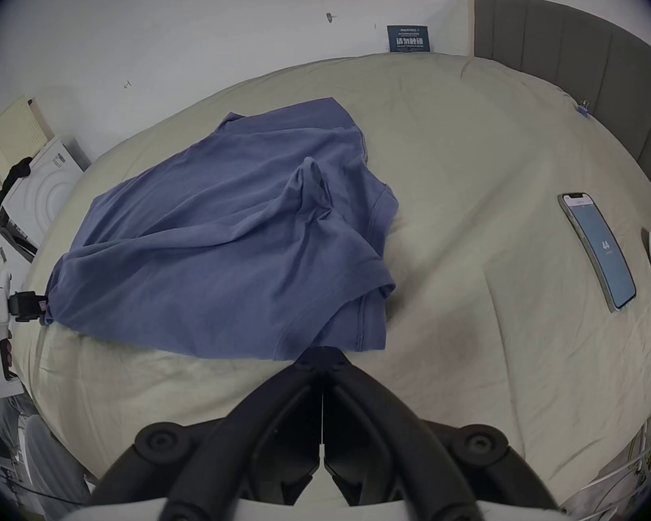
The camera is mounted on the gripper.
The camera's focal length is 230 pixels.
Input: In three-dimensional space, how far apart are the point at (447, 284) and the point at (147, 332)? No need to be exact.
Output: The distance is about 26 centimeters.
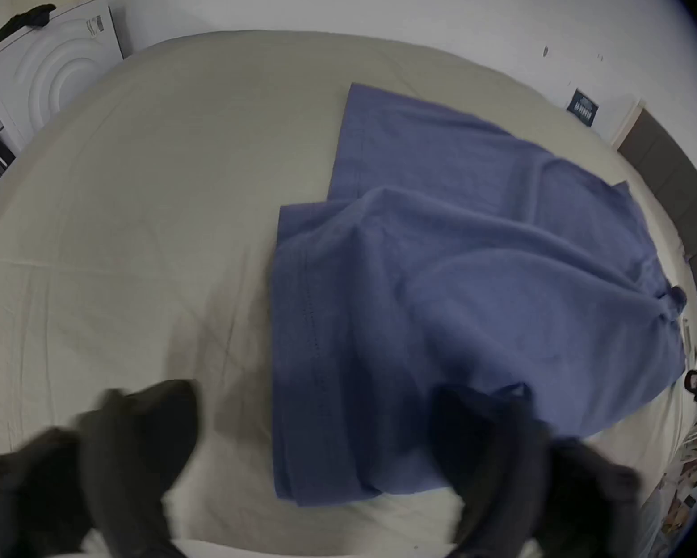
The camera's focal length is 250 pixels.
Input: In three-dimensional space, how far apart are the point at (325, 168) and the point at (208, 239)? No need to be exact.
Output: The distance is about 10 centimeters.
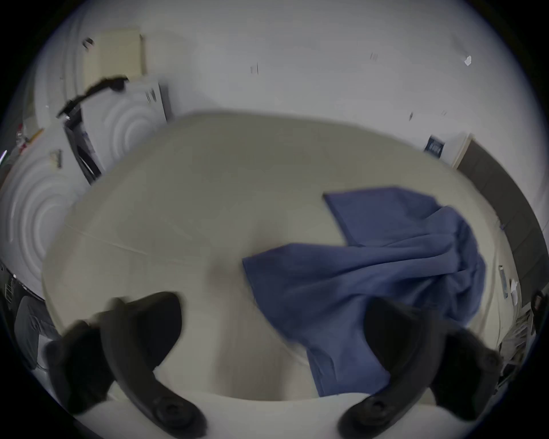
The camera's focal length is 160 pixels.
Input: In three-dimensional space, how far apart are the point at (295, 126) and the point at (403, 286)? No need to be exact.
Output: The distance is about 63 centimeters.
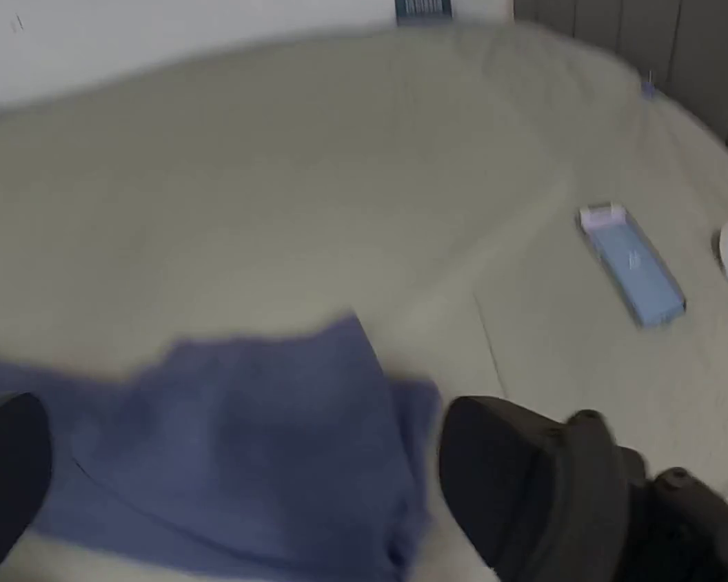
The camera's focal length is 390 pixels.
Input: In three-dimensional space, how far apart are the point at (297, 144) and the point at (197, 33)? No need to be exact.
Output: The distance is about 76 centimeters.
